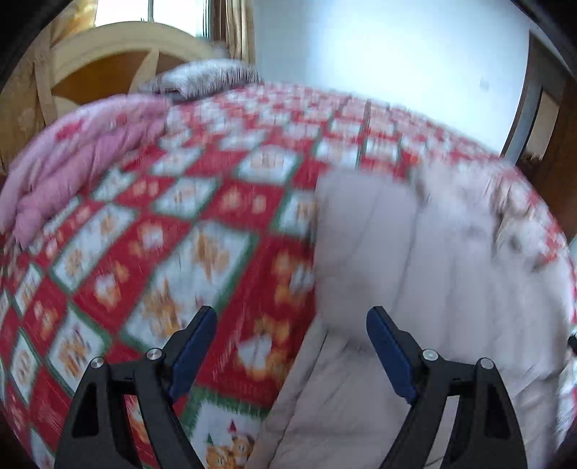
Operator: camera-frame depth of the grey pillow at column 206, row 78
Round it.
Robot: 71 cm
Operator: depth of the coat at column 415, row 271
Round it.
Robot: 19 cm
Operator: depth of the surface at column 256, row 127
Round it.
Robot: 47 cm
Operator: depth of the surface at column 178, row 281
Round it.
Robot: 20 cm
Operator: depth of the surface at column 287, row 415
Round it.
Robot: 12 cm
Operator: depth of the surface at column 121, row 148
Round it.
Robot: 37 cm
